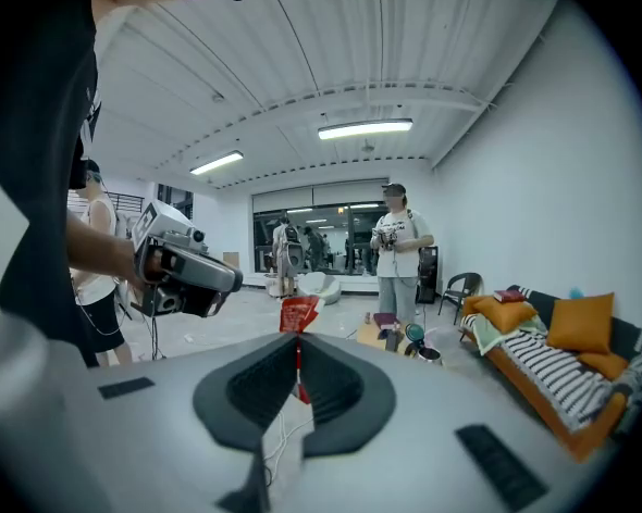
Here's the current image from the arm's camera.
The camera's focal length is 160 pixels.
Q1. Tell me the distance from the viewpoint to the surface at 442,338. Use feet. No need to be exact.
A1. 5 ft

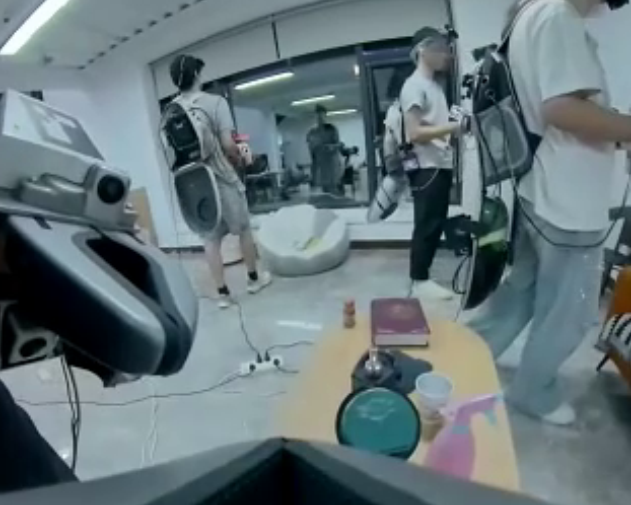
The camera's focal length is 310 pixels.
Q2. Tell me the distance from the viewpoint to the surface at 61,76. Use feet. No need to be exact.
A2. 10 ft

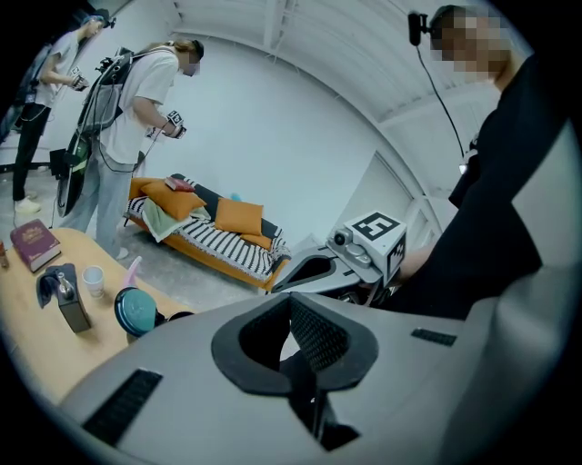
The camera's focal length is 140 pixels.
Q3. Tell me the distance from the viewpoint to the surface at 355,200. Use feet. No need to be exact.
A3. 7 ft

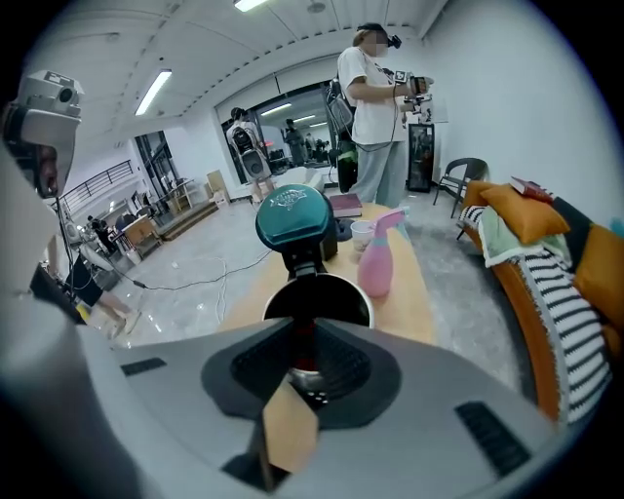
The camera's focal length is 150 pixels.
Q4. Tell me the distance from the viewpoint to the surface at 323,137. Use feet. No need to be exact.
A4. 8 ft

